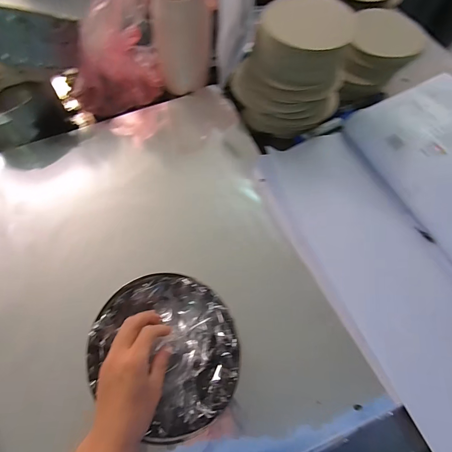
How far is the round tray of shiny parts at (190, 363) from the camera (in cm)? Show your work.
Opposite edges: (163, 273), (163, 445)
Physical span ≈ 21.4 cm
Apparent span = 445 − 273 = 172 px
Focal length ≈ 290 px
Depth = focal length × physical span ÷ apparent span = 290 × 21.4 ÷ 172 = 36.1 cm
